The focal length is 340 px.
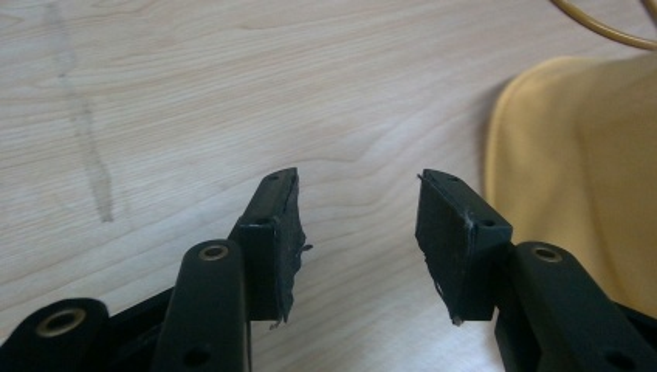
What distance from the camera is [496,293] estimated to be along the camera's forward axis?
0.075m

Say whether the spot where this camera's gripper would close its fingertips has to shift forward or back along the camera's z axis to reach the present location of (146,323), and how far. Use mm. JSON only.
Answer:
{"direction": "back", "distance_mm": 49}

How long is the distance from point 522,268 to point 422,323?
3.68 inches

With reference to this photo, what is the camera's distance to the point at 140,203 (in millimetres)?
160

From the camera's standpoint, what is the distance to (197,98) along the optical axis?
185 mm

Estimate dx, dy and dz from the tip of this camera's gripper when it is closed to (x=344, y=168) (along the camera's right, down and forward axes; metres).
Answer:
(-0.001, -0.017, 0.062)

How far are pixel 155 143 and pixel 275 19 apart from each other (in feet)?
0.356

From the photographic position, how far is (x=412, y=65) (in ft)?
0.678

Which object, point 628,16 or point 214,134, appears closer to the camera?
point 214,134

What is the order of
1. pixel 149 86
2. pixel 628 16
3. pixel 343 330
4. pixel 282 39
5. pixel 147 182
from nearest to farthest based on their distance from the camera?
pixel 343 330, pixel 147 182, pixel 149 86, pixel 282 39, pixel 628 16

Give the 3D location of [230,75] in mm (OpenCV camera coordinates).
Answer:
(-57, -64, 193)

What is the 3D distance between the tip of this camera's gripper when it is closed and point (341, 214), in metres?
0.052

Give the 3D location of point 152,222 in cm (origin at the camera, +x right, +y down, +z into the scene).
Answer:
(-8.2, 1.7, 15.7)

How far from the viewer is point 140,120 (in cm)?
17.7

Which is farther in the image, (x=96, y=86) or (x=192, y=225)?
(x=96, y=86)

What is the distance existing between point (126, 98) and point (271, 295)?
0.160 m

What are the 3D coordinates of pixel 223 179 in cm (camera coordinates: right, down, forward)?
(-5.2, -0.4, 16.8)

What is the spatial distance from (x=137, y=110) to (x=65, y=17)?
8.5cm

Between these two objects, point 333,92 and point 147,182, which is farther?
point 333,92

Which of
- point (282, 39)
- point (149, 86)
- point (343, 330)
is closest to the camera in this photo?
point (343, 330)

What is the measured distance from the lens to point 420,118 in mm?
191

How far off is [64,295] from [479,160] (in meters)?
0.208

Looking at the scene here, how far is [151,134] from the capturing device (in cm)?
17.5

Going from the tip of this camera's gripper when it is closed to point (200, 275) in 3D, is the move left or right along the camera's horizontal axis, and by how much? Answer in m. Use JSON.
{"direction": "left", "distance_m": 0.034}

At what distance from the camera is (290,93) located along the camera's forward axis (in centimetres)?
19.1

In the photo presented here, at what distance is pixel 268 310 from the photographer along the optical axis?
0.262ft

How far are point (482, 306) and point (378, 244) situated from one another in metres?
0.083
